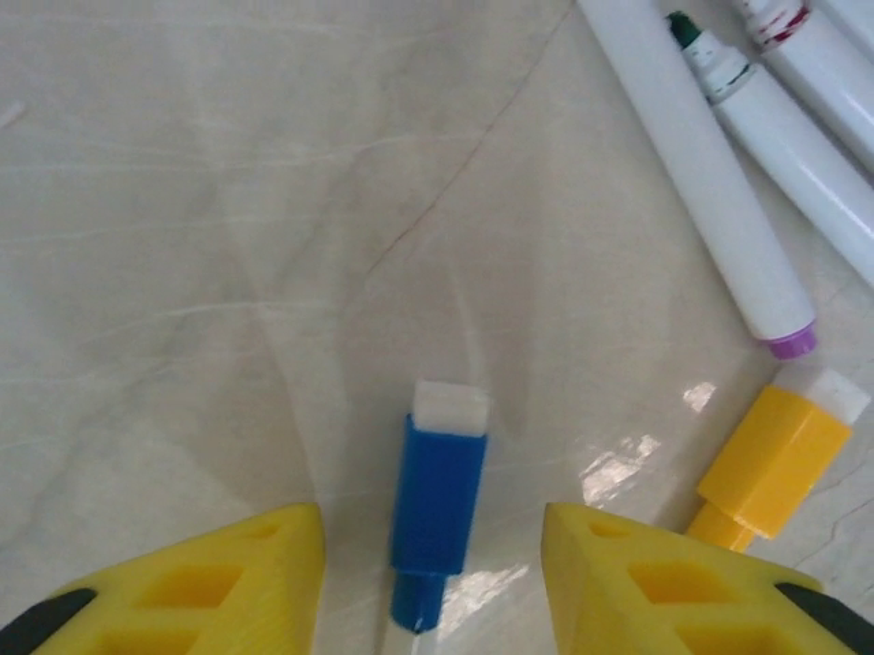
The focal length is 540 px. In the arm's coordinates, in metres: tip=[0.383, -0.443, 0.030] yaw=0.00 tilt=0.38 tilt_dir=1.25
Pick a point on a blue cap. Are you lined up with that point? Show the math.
Blue cap: at (437, 509)
Spot straight below the gripper: (433, 532)
Gap right in the image ≈ -0.001 m
Gap up in the image ≈ 0.007 m
Image right, in the arm's axes = (cos(yaw), sin(yaw)) = (cos(0.00), sin(0.00)) = (1.000, 0.000)
Image up, in the arm's axes = (-sin(yaw), cos(yaw)) = (0.000, 1.000)
Move = gap right × image right + gap up × image up = -0.001 × (1.000, 0.000) + 0.007 × (0.000, 1.000) = (-0.001, 0.007) m
Target = tip + move = (0.383, -0.443) + (-0.001, 0.007) = (0.382, -0.436) m
Length of the move = √((-0.001)² + 0.007²) = 0.007 m
Lined up (within 0.02 m)? 0.007 < 0.02, so yes
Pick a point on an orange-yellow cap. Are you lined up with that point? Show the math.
Orange-yellow cap: at (772, 466)
Spot straight below the gripper: (433, 532)
Gap right in the image ≈ 0.058 m
Gap up in the image ≈ 0.011 m
Image right, in the arm's axes = (cos(yaw), sin(yaw)) = (cos(0.00), sin(0.00)) = (1.000, 0.000)
Image up, in the arm's axes = (-sin(yaw), cos(yaw)) = (0.000, 1.000)
Move = gap right × image right + gap up × image up = 0.058 × (1.000, 0.000) + 0.011 × (0.000, 1.000) = (0.058, 0.011) m
Target = tip + move = (0.383, -0.443) + (0.058, 0.011) = (0.441, -0.432) m
Length of the move = √(0.058² + 0.011²) = 0.059 m
Lined up (within 0.02 m)? 0.059 ≥ 0.02, so no
